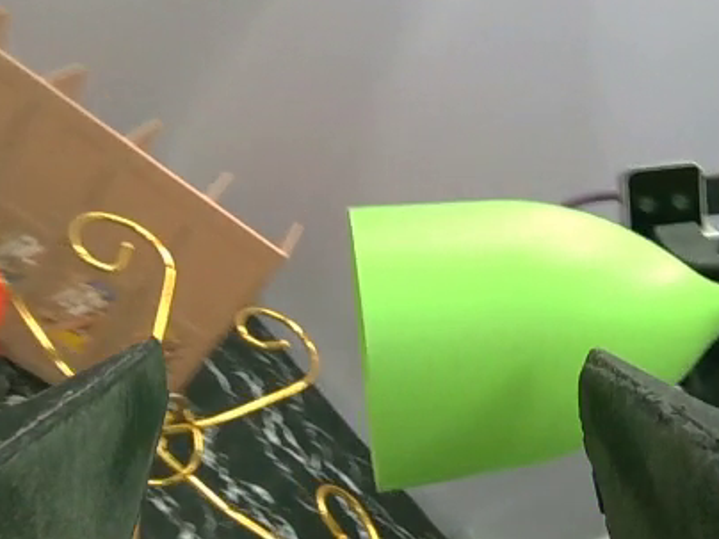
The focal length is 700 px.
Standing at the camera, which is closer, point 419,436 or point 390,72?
point 419,436

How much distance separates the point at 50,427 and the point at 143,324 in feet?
1.900

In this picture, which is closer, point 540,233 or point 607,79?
point 540,233

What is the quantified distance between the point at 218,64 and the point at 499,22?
1.412 ft

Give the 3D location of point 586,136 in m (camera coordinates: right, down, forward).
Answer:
(0.266, -0.156, 0.808)

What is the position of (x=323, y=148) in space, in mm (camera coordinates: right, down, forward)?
(-51, -170, 988)

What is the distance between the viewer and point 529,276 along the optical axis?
0.597ft

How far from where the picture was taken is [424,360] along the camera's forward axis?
6.81 inches

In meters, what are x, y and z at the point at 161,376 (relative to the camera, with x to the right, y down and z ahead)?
(-0.042, 0.023, 0.149)

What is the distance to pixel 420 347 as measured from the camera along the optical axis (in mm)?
173

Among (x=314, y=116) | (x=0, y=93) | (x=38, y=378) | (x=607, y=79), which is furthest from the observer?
(x=314, y=116)

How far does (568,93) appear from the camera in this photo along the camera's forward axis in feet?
2.664

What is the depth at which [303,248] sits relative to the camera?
101.8cm

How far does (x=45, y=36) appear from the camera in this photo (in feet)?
2.648

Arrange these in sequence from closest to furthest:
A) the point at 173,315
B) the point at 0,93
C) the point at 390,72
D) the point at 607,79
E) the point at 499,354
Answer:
the point at 499,354
the point at 0,93
the point at 173,315
the point at 607,79
the point at 390,72

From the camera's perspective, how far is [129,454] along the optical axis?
0.128 metres

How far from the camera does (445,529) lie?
936 mm

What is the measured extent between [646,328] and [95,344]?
1.930 ft

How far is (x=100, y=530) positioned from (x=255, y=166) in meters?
0.960

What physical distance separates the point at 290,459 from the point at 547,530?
352 millimetres

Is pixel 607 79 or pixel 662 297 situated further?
pixel 607 79

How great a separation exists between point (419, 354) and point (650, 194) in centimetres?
26.6

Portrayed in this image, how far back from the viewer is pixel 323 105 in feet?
3.223
